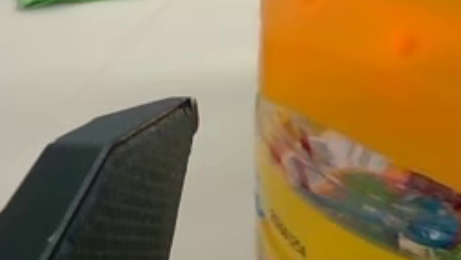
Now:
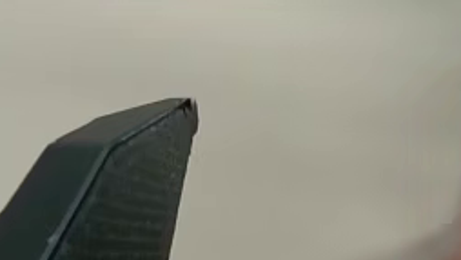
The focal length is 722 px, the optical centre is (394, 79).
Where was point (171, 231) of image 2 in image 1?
on the gripper
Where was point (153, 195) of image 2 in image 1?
on the gripper
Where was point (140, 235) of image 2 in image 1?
on the gripper
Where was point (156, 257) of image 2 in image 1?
on the gripper
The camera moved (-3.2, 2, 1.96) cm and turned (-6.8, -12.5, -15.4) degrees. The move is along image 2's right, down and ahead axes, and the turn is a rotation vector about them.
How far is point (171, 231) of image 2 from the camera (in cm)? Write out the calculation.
Same point in image 1: it moves with the camera, so can't triangulate
Depth by eye: about 9.3 cm
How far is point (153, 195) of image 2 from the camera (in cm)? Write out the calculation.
Same point in image 1: it moves with the camera, so can't triangulate
Depth by eye: about 8.5 cm
